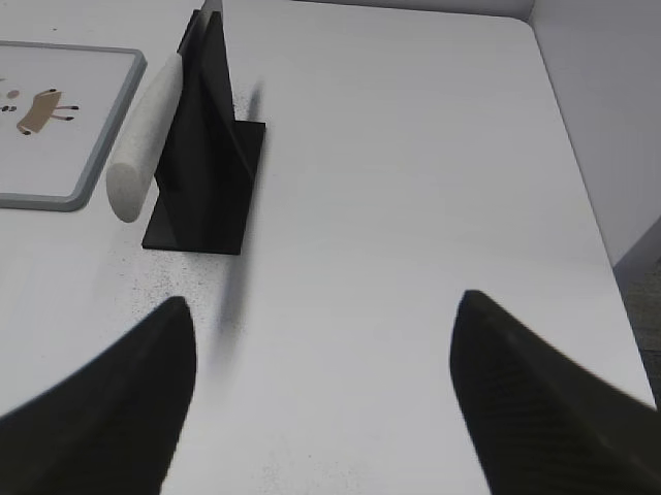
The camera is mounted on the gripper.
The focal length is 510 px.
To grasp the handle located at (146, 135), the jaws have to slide left.
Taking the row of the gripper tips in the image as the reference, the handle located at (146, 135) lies above it.
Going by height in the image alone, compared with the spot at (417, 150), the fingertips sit lower.
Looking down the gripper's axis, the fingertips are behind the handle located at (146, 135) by 7.0 inches.
